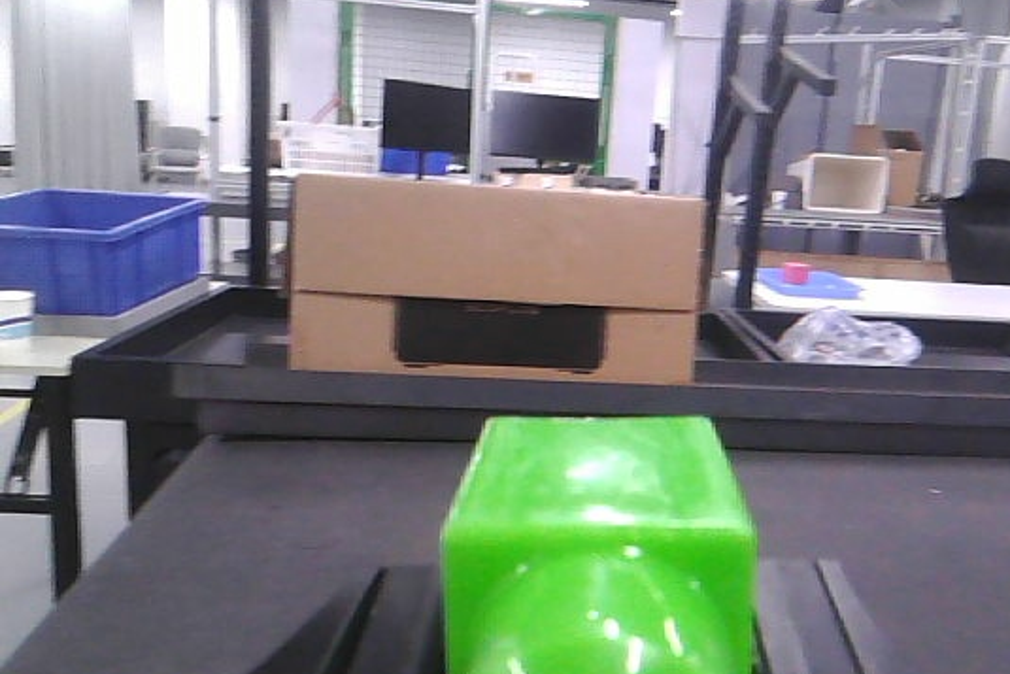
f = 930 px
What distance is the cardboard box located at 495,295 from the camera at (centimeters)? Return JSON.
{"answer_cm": 100.3}

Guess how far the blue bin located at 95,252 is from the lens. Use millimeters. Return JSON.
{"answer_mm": 1435}

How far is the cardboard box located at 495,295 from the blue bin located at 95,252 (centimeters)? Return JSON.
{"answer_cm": 78.6}

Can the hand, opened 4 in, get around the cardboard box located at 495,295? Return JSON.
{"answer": false}

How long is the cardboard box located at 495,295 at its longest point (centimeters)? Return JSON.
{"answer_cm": 43.4}

